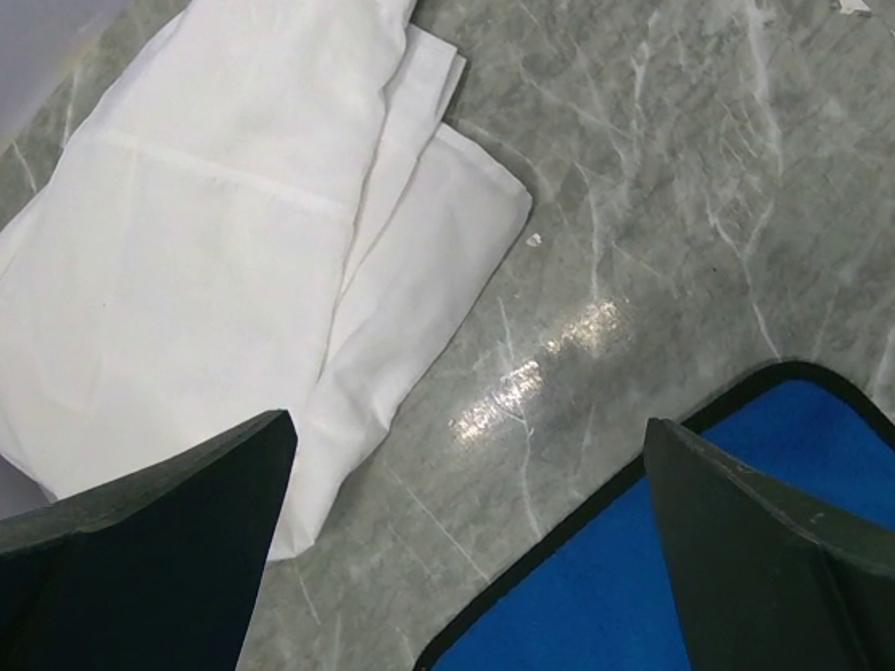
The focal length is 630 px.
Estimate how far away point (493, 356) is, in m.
0.327
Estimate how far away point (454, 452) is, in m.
0.334
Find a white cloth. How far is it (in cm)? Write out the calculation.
Pixel: (163, 303)
Endpoints: (84, 124), (432, 360)
Size in the image = √((432 − 84)² + (360 − 124)²) = 420 px
Real size ≈ 23.2 cm
Depth = focal length × real size ÷ size in the image = 630 × 23.2 ÷ 420 = 34.8 cm
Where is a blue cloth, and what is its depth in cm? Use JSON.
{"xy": [578, 655], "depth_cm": 31.7}
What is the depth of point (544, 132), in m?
0.315
